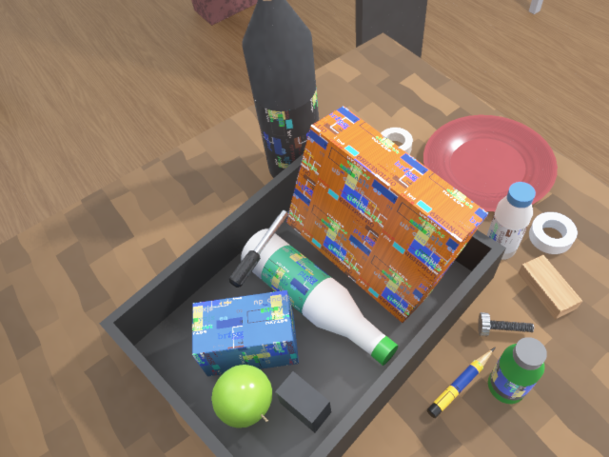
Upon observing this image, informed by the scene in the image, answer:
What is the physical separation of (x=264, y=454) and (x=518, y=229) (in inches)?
16.07

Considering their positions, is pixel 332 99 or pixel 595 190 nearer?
pixel 595 190

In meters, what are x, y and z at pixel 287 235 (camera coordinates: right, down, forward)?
(-0.024, 0.010, 0.765)

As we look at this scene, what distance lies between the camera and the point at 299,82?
66.5 cm

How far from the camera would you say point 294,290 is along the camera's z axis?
65.4cm

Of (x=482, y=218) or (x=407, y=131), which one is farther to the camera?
(x=407, y=131)

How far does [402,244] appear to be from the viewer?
573mm

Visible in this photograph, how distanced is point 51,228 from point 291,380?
18.47 inches

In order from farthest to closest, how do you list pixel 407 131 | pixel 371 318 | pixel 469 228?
pixel 407 131
pixel 371 318
pixel 469 228

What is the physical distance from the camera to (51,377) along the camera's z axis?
67.5 cm

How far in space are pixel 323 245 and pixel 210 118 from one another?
1715 mm

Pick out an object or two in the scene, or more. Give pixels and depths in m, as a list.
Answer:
- box [379, 212]: 0.572 m
- plate [490, 158]: 0.813 m
- bottle [512, 217]: 0.643 m
- block [304, 402]: 0.583 m

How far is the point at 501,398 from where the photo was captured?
1.974 feet

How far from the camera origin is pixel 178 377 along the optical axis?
0.658 m

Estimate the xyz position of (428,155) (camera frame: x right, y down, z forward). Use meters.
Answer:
(0.192, -0.113, 0.814)

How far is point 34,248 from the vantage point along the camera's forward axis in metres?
0.795

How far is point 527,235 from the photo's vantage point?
0.733 m

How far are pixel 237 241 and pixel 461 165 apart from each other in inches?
14.28
